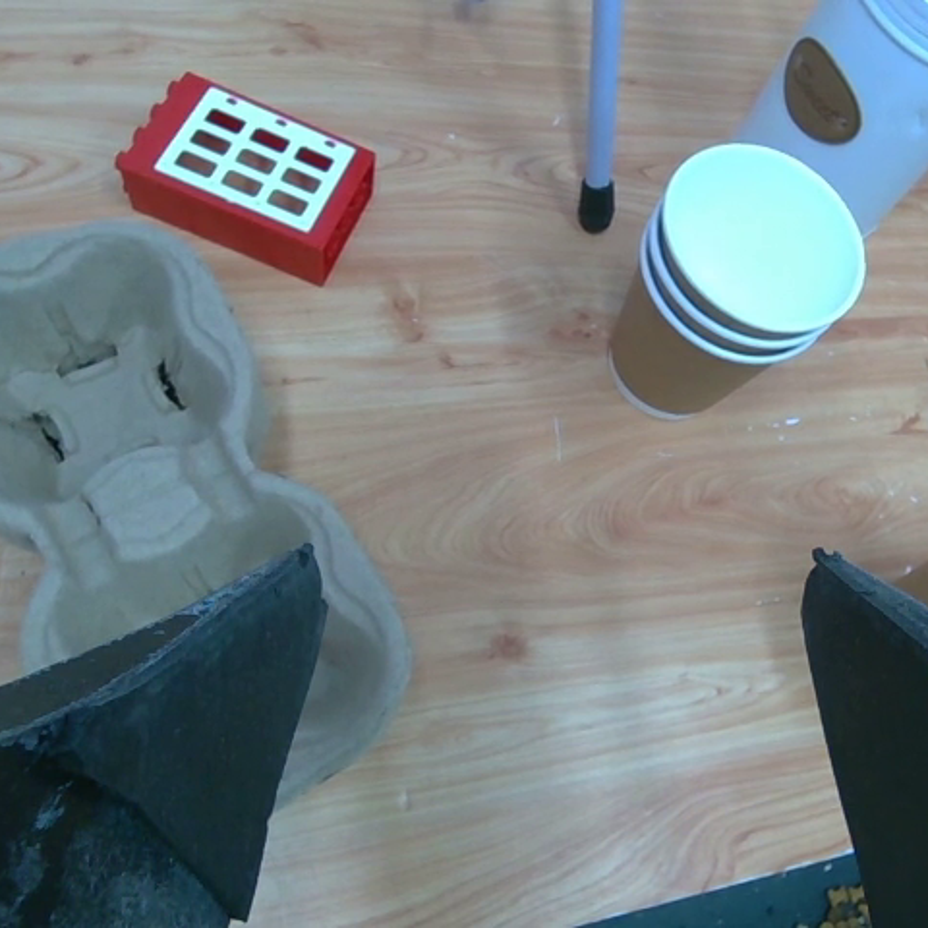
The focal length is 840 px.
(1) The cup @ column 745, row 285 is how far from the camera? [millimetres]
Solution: Around 326 mm.
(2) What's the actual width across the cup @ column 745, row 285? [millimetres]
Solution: Around 80 mm.
